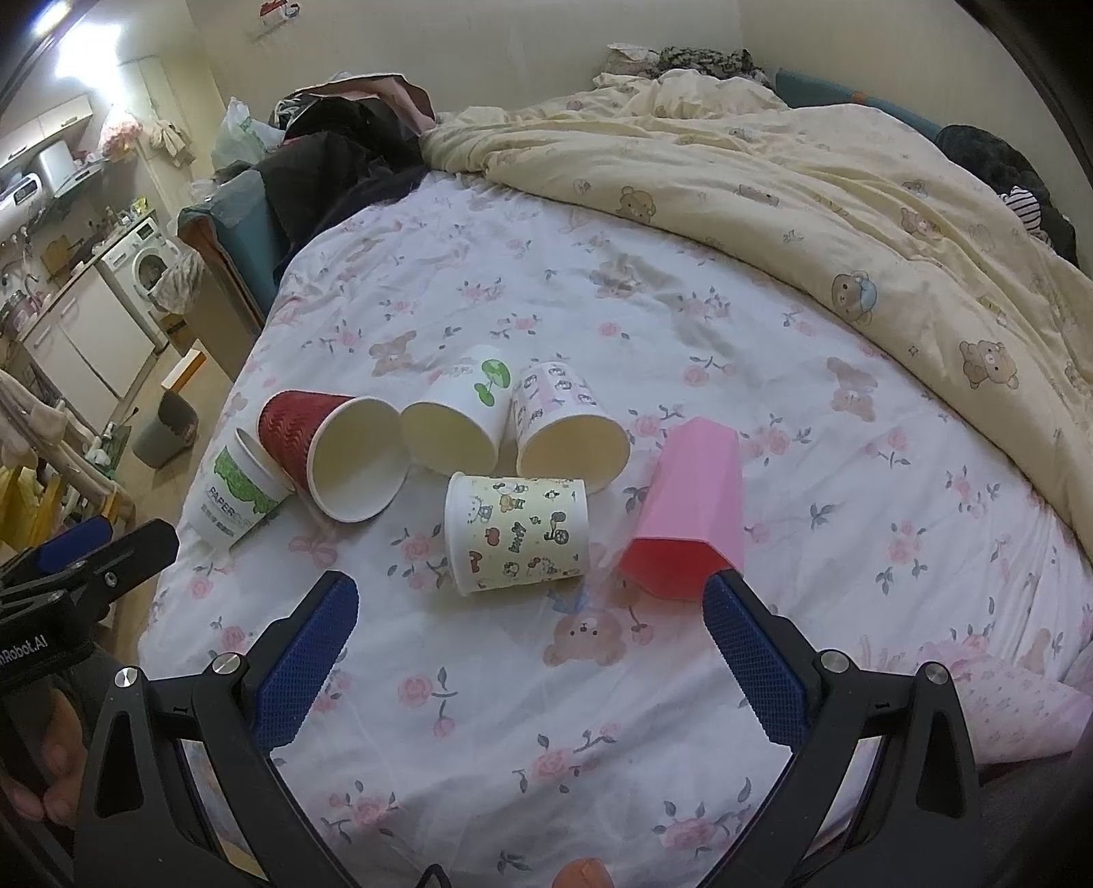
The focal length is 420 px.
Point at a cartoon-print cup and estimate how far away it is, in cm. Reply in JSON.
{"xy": [516, 533], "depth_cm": 20.4}
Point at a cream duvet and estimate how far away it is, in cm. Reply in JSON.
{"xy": [820, 205], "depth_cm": 35.7}
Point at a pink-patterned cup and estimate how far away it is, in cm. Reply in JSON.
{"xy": [568, 424], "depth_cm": 22.9}
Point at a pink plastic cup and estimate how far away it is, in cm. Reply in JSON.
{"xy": [690, 513], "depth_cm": 19.2}
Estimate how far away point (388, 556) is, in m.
0.269
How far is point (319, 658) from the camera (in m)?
0.082
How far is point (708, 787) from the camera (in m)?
0.142
